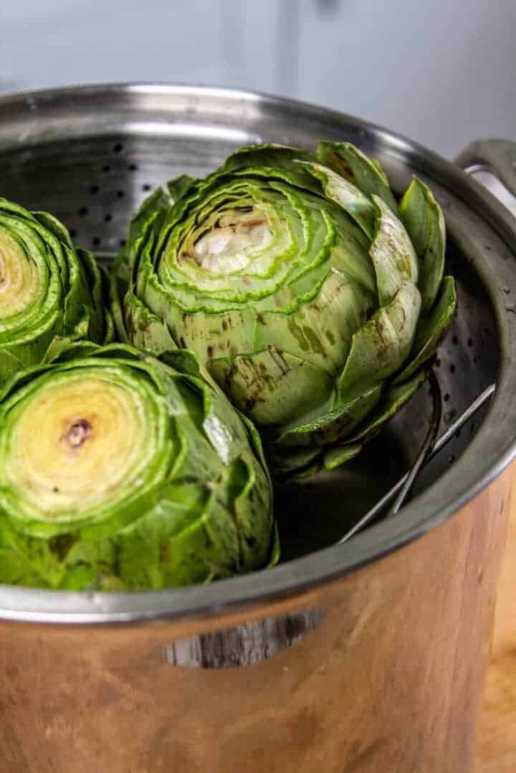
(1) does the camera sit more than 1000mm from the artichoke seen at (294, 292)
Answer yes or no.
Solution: No.
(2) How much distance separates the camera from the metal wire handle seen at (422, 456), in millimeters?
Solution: 455mm.
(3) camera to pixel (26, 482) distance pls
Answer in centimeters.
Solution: 39.9cm.
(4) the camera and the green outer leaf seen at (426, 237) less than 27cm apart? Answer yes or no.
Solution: No.
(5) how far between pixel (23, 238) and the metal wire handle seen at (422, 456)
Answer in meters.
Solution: 0.146m.
